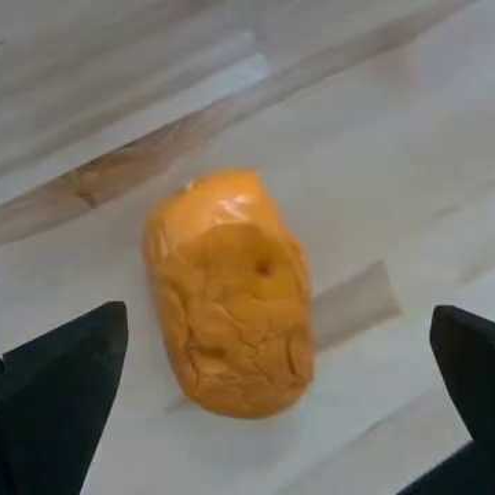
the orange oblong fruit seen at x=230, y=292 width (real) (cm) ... 4.9
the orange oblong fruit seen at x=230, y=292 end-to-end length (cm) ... 8.7
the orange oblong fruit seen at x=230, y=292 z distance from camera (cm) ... 13.4
